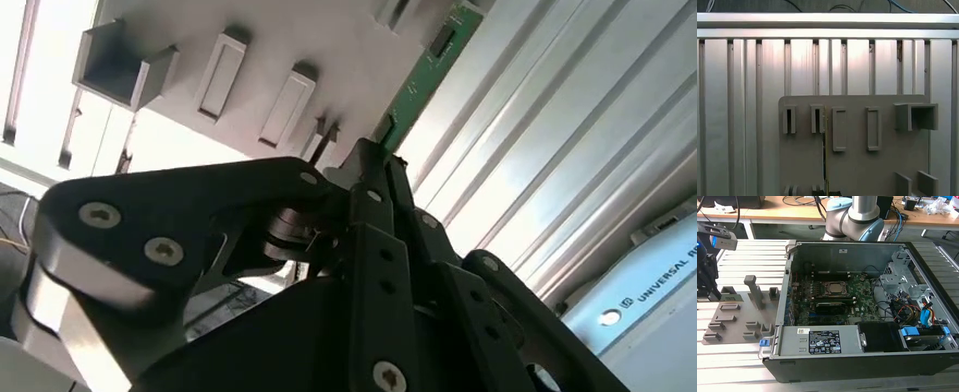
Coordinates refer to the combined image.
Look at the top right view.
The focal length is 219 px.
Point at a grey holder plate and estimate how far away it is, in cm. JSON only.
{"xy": [857, 174], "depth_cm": 30.1}
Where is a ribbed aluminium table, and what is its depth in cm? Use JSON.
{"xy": [720, 120], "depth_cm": 30.4}
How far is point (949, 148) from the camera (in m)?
0.310
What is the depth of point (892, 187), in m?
0.302
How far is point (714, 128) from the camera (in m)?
0.304
